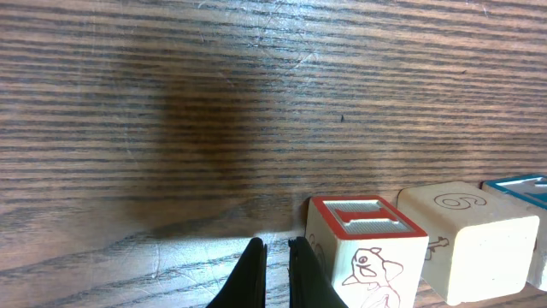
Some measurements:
As seen in the photo, which lies farther from the camera: the spot at pixel (472,138) or the spot at pixel (144,78)?
Answer:
the spot at pixel (472,138)
Find the depth of the spot at pixel (167,247).
Answer:
about 10.1 centimeters
The spot at pixel (167,247) is how far from the spot at pixel (404,108)?
Answer:
about 10.1 centimeters
Give an estimate of the distance between the spot at pixel (210,55) and the spot at pixel (472,138).
Answer:
about 10.5 centimeters
Could you check if the spot at pixel (404,108) is closer to the camera than 20 centimeters?
Answer:
yes
How far does the camera sit from the spot at pixel (250,154)?
Answer:
about 9.7 centimeters
